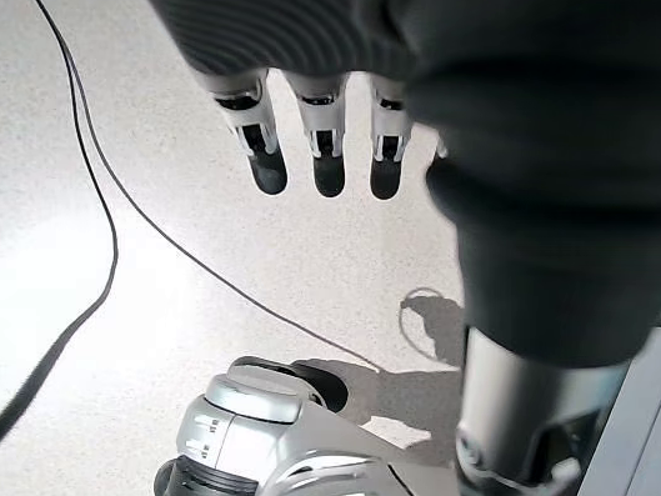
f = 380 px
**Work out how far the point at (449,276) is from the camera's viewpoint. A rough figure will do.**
28 inches.

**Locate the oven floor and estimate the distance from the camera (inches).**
No oven floor in this image.

